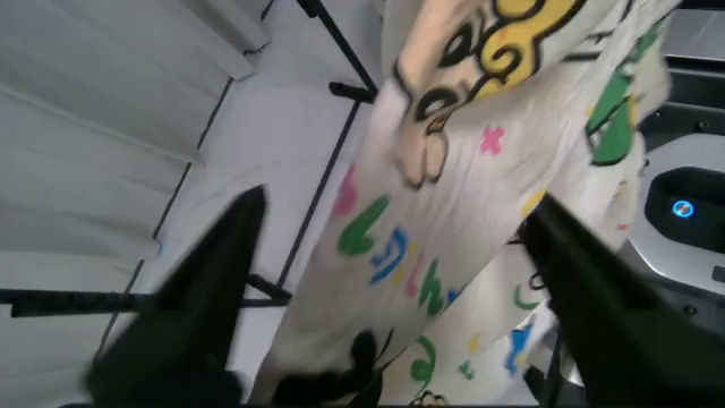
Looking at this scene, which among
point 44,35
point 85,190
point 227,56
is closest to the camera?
point 44,35

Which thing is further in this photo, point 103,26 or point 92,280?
point 92,280

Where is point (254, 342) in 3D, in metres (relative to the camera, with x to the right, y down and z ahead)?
(-0.330, 0.433, 1.176)

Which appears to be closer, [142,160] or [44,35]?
[44,35]

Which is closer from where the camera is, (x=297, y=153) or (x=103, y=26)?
(x=103, y=26)

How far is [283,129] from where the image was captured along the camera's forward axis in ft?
4.340

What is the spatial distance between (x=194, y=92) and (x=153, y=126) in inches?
7.90

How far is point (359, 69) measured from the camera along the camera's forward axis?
3.372ft

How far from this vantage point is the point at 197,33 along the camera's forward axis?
1.165 m

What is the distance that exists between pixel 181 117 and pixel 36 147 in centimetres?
46.3

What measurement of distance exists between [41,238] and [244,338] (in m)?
0.632

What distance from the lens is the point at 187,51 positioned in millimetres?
1236

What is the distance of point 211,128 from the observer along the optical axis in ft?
4.717

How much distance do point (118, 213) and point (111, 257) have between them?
147 millimetres

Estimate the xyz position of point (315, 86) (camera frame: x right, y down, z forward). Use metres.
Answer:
(-0.151, -0.433, 1.317)

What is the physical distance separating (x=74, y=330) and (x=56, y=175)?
0.588 m

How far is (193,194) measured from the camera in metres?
1.397

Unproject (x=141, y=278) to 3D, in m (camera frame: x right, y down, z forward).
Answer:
(-0.819, 0.267, 1.387)

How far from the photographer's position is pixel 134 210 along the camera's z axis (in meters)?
1.275

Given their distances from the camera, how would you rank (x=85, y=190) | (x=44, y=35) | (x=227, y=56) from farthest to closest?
1. (x=227, y=56)
2. (x=85, y=190)
3. (x=44, y=35)

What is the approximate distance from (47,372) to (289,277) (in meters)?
0.869

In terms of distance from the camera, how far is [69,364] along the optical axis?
4.185 feet

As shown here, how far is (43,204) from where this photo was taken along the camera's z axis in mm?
1009
